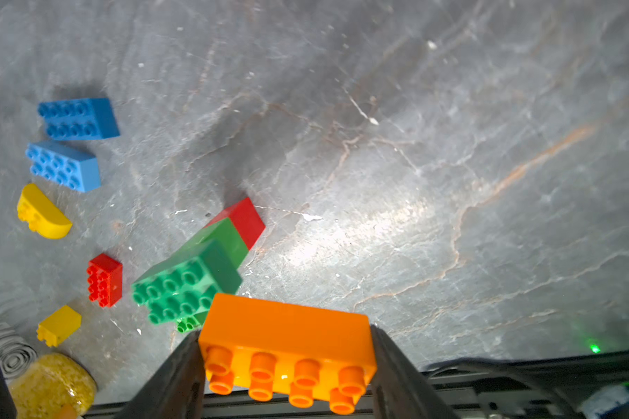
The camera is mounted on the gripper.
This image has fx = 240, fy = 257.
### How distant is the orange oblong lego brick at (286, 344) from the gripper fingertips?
The fingertips are 1.2 cm from the orange oblong lego brick at (286, 344).

